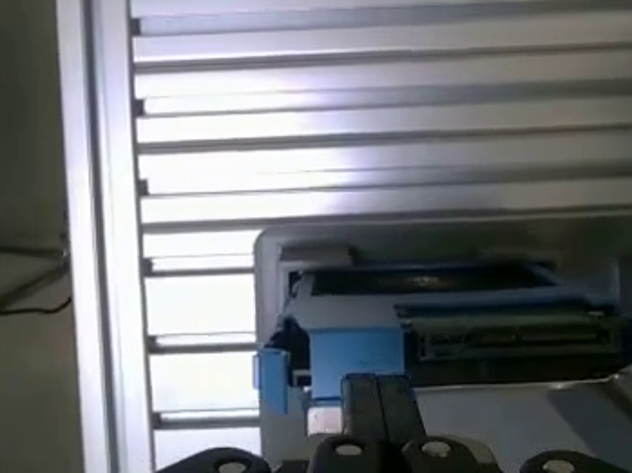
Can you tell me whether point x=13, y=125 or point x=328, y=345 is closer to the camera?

point x=328, y=345

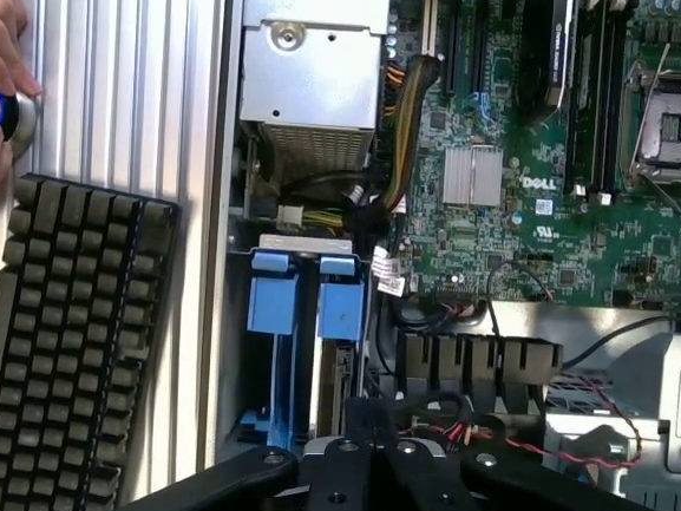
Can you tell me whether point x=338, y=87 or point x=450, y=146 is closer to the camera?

point x=338, y=87

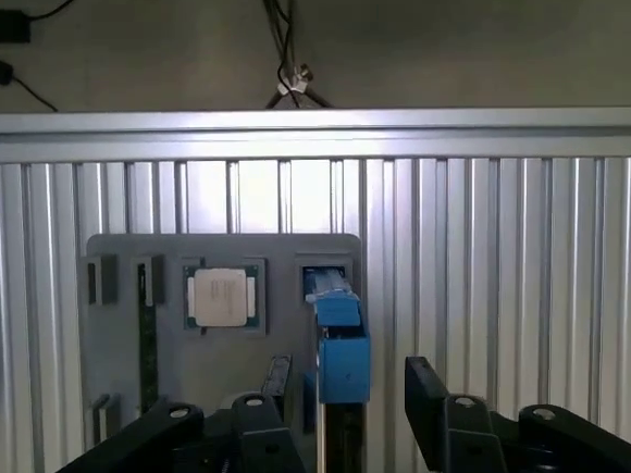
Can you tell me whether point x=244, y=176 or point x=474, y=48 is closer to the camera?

point x=244, y=176

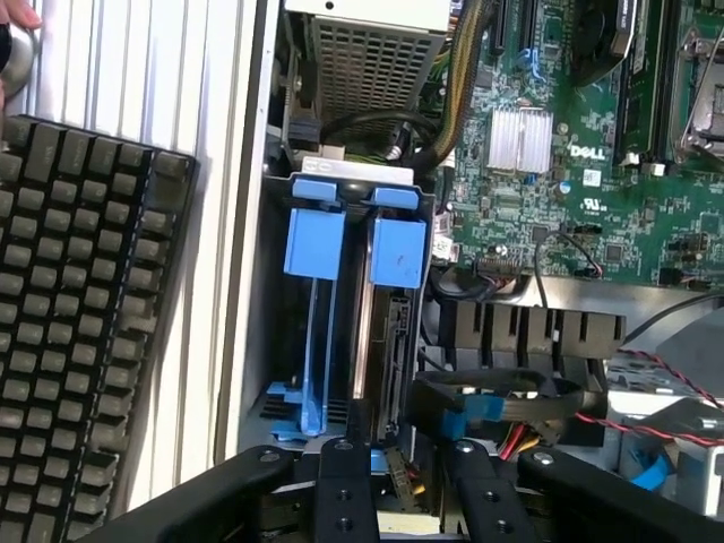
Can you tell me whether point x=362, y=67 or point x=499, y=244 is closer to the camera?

point x=362, y=67

